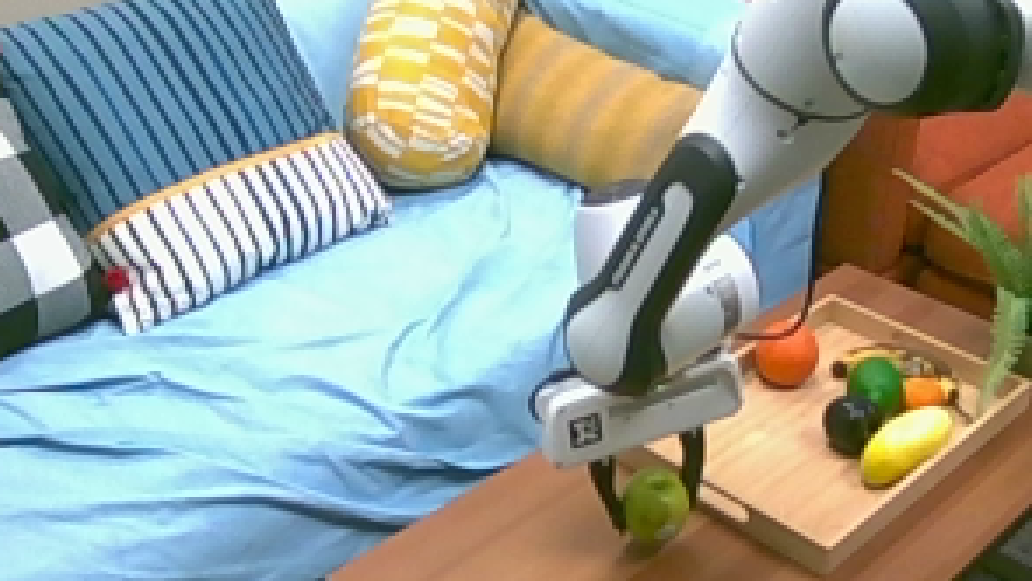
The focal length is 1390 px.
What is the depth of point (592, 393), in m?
1.270
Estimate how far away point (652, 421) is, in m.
1.306
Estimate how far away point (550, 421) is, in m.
1.268
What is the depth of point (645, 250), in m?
1.043
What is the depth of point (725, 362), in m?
1.295
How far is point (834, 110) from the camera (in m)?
0.952
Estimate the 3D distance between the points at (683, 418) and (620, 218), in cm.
22.9
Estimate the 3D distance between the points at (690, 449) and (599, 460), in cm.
9.4
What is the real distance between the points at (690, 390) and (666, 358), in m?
0.207
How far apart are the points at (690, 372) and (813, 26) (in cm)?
43.2
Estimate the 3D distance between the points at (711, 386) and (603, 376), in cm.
22.4
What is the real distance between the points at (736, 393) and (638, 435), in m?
0.103
